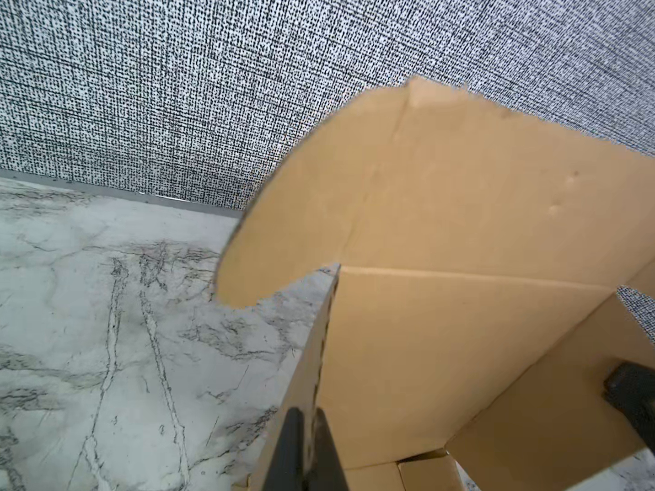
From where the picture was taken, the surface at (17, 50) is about 10.4 inches away.
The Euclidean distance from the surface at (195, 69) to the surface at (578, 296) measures 14.1 inches.
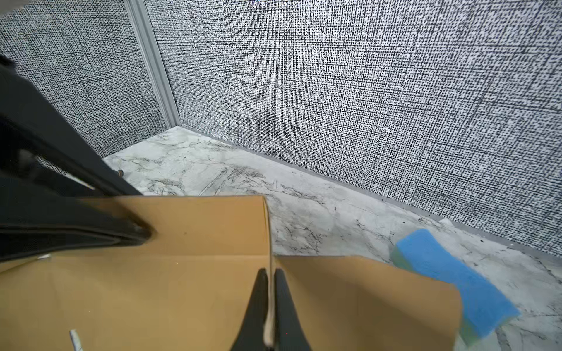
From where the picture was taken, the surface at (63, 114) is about 20.1 inches away.
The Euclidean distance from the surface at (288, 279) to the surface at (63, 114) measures 27.7 inches.
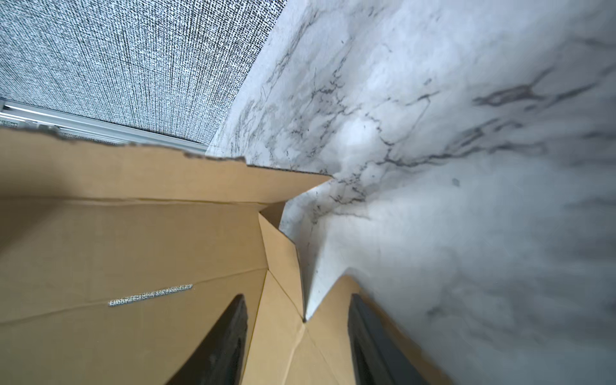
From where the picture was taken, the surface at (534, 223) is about 2.2 inches away.
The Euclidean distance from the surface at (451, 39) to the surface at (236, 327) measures 5.0 inches.
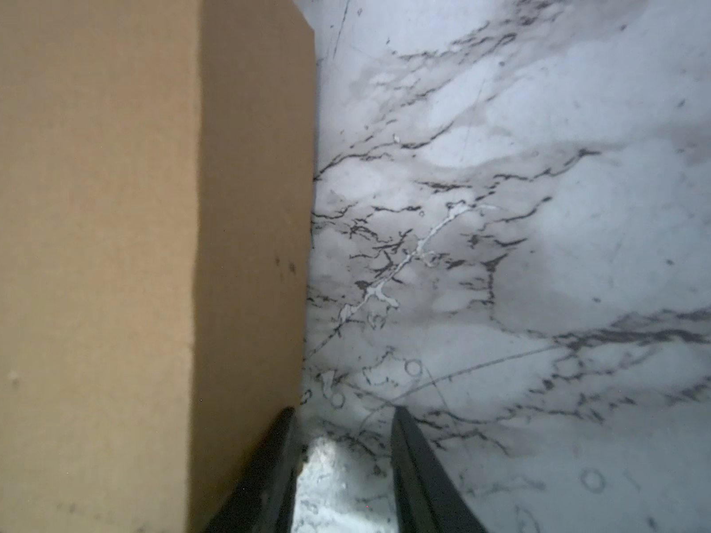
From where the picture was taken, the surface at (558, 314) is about 3.5 inches away.
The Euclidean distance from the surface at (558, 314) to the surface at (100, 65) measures 5.1 inches.
